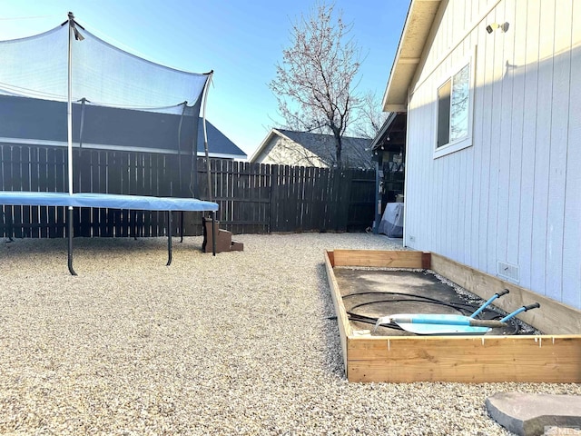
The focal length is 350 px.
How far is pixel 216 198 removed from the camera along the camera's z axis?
295 inches

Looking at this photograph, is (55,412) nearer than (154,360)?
Yes

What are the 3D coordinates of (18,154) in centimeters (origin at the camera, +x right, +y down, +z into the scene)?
(-473, -110, 607)

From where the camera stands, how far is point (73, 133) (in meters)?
6.26

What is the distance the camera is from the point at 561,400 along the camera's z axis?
1.30m

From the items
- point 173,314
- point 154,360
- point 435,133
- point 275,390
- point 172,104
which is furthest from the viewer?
point 172,104

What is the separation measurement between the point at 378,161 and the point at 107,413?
8.22m

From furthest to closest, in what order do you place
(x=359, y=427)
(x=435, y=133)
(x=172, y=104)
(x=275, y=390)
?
(x=172, y=104) > (x=435, y=133) > (x=275, y=390) > (x=359, y=427)

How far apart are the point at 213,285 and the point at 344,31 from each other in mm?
11202

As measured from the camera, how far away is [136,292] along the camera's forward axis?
118 inches

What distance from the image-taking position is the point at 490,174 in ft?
10.3

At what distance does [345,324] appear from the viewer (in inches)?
69.6

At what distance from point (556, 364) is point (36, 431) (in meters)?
2.07

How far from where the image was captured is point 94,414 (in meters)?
1.28

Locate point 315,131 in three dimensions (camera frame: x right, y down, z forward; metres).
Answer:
(0.96, -3.33, 13.41)

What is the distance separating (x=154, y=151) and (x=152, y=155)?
0.66ft

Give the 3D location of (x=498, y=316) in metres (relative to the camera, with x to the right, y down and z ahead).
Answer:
(1.46, 0.69, 2.44)

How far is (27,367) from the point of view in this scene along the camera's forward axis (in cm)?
164

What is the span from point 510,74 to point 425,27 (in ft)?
8.74

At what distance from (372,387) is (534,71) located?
8.22 feet

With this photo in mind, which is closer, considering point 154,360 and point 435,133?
point 154,360

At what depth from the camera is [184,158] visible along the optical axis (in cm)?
577

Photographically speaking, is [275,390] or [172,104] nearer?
[275,390]
